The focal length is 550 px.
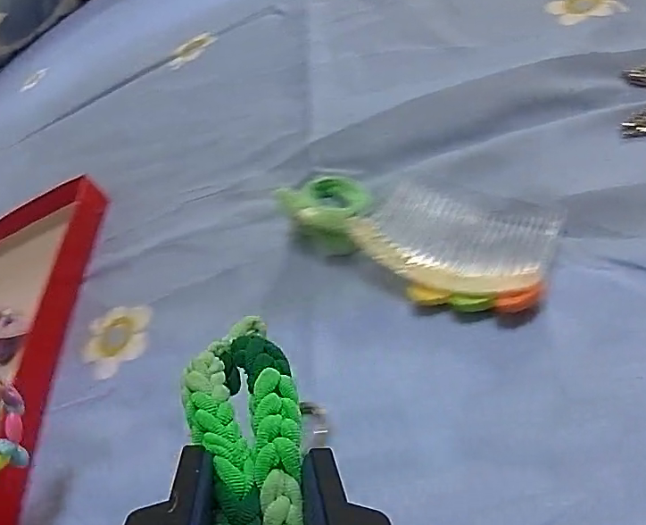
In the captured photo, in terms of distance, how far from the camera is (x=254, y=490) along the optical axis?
116mm

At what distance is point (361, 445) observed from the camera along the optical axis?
0.185 metres

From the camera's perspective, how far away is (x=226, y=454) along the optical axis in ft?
0.401

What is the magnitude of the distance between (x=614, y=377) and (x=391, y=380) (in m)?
0.081

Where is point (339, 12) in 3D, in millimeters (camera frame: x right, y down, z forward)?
(17, -191, 390)

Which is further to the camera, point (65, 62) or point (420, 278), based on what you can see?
point (65, 62)

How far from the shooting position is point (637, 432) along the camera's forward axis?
14.7cm

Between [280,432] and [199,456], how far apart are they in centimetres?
2.3

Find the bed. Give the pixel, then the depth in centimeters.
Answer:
[598, 423], 15.5 centimeters

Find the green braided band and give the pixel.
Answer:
(250,423)

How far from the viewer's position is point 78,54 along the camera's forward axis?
63.3 centimetres

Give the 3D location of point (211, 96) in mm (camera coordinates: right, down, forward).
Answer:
(-81, -126, 394)

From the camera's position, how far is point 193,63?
1.461 ft

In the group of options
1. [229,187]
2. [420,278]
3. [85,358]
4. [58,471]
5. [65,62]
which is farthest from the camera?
[65,62]

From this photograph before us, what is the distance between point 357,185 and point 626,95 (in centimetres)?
14.8

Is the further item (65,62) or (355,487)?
(65,62)

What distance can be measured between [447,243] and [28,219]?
0.331 m

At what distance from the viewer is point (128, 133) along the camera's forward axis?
42.3 centimetres

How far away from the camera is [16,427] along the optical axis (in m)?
0.189
